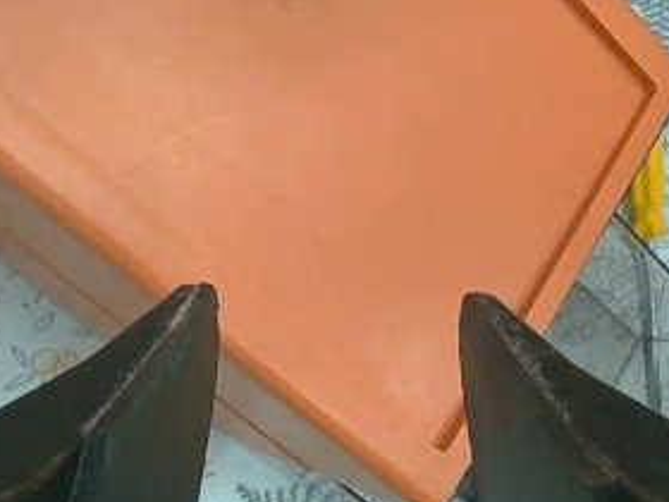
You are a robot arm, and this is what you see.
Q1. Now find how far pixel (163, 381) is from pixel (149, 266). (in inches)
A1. Roughly 4.3 inches.

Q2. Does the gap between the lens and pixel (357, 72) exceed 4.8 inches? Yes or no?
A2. Yes

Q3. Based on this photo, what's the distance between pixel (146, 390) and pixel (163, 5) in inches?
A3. 5.6 inches

